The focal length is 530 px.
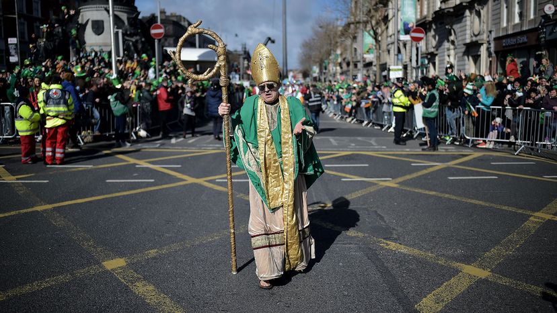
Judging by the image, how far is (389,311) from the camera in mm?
3725

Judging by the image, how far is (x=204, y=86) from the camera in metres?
22.5

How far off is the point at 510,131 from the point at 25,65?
15892 millimetres

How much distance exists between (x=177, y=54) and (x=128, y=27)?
2560 cm

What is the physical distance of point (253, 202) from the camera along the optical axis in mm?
4371

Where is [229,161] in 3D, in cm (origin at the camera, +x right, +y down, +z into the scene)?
(-41, 4, 438)

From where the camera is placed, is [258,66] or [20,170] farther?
[20,170]

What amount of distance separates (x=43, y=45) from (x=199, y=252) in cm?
2415

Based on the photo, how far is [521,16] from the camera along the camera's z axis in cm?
2531

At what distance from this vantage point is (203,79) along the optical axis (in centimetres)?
443

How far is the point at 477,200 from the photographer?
7.25 meters

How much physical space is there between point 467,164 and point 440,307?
7.33 metres

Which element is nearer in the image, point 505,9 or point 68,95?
point 68,95

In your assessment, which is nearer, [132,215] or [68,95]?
[132,215]

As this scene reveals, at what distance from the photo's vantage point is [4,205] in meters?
7.08

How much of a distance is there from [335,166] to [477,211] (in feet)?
13.3

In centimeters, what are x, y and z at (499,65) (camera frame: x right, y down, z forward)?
(1184, -488, 2822)

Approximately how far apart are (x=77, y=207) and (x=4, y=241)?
62.7 inches

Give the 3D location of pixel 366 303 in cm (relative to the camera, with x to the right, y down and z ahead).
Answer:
(65, 108, 388)

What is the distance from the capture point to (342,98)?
93.9 feet

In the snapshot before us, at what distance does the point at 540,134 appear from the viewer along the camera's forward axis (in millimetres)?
12078

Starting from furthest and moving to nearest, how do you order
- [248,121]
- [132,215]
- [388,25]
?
[388,25]
[132,215]
[248,121]

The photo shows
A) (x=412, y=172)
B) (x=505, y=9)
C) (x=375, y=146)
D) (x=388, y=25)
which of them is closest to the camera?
(x=412, y=172)
